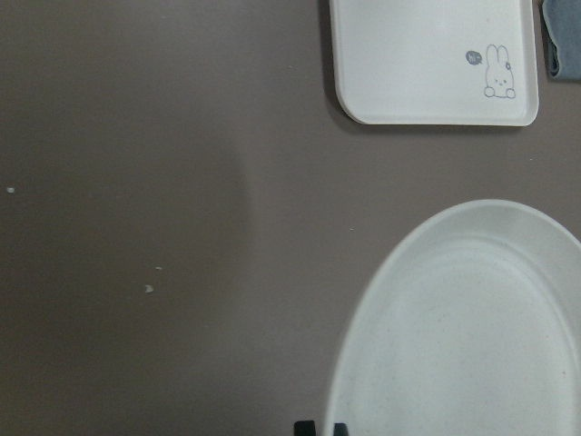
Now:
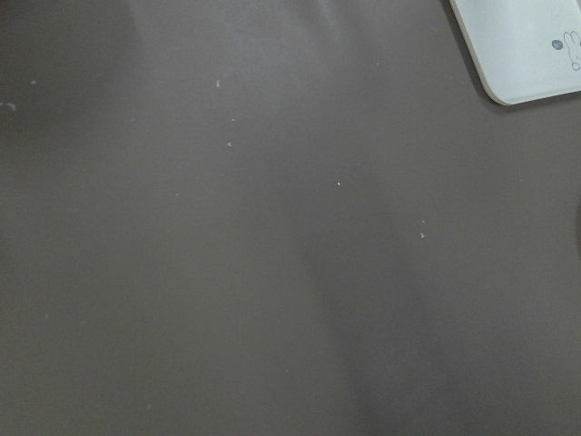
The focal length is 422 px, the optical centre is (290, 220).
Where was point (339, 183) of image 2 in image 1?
[8, 188]
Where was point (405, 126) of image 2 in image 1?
[175, 121]
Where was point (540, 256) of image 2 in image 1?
[344, 335]
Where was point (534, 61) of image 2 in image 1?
[429, 72]
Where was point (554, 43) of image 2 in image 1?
[469, 54]
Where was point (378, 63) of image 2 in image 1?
[157, 13]
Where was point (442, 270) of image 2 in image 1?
[169, 341]
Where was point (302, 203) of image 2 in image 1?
out of view
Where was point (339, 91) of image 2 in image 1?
[61, 41]
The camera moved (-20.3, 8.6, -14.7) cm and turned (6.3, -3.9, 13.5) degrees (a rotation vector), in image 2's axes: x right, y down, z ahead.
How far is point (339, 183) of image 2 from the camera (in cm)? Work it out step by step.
Match in image 1: (8, 188)
Lens distortion: small
Without the rotation = (8, 188) rotated by (-6.3, 3.9, -13.5) degrees = (52, 295)
Shift in x = 52 − 339 = -287 px
Pixels from centre = 52 − 290 = -238 px
Depth = (focal length × move right − pixels from centre × move ahead) ÷ shift = (422 × (-20.3) − (-238) × (-14.7)) ÷ (-287) = (-8566.6 − 3498.6) ÷ (-287) = -12065.2 ÷ (-287) = 42.0 cm
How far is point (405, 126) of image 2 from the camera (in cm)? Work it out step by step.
Match in image 1: (175, 121)
Lens distortion: small
Without the rotation = (175, 121) rotated by (-6.3, 3.9, -13.5) degrees = (193, 195)
Shift in x = 193 − 405 = -212 px
Pixels from centre = 193 − 290 = -97 px
Depth = (focal length × move right − pixels from centre × move ahead) ÷ shift = (422 × (-20.3) − (-97) × (-14.7)) ÷ (-212) = (-8566.6 − 1425.9) ÷ (-212) = -9992.5 ÷ (-212) = 47.1 cm
